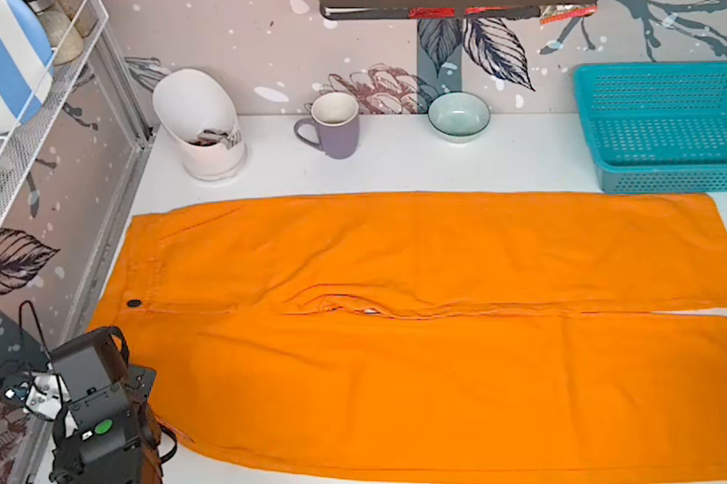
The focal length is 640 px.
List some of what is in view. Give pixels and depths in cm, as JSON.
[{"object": "teal plastic basket", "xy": [675, 126], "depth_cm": 123.6}]
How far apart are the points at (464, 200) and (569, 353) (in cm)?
32.5
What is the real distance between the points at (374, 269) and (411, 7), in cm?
41.1
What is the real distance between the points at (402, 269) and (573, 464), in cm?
37.6
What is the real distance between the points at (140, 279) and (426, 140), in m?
0.542
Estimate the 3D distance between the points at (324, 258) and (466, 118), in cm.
38.4
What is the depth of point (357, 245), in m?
1.044
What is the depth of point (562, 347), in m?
0.930
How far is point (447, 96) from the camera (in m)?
1.221
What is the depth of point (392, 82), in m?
1.230
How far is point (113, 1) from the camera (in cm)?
108.3
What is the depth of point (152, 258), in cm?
104.8
